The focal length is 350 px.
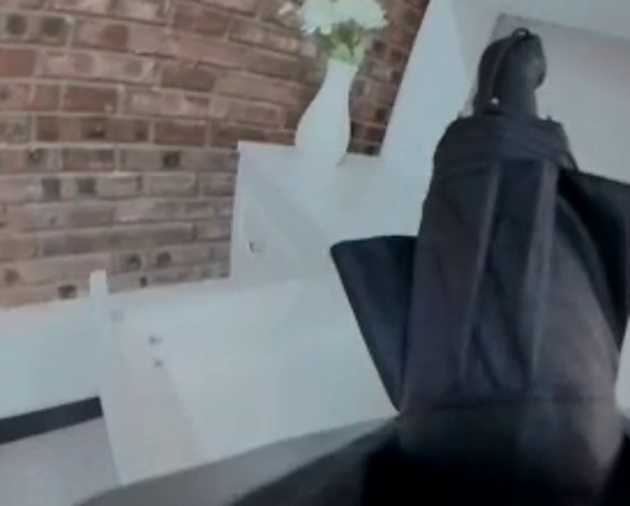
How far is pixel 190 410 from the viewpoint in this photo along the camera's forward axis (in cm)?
35.1

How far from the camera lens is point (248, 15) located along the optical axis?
0.69 metres

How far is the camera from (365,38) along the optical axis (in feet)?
1.85

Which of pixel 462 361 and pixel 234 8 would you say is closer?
pixel 462 361

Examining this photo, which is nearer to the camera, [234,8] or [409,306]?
[409,306]

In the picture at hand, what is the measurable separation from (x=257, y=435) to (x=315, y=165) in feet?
1.62

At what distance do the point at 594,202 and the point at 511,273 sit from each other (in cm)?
3.4

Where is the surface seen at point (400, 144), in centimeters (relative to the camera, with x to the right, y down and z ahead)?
(20.1, -27.9, 86.0)

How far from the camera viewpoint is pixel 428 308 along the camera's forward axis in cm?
9.2

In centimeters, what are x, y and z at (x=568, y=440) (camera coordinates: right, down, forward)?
(5.4, 4.6, 6.0)

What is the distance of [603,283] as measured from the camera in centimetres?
7.1

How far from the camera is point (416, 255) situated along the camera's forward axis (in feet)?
0.33

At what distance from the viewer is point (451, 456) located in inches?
2.95

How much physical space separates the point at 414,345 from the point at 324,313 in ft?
1.21

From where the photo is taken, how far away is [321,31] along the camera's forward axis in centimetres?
54.1

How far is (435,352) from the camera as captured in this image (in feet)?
0.28

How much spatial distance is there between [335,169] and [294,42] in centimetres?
32.8

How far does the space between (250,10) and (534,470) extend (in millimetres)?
848

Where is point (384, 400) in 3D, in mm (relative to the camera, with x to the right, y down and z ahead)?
(66, 164, 372)

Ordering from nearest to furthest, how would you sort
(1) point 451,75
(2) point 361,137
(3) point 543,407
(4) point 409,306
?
(3) point 543,407, (4) point 409,306, (1) point 451,75, (2) point 361,137

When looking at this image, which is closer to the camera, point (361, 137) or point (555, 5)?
point (555, 5)

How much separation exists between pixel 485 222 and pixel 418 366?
0.04 meters

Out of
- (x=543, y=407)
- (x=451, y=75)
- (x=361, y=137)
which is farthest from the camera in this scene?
(x=361, y=137)
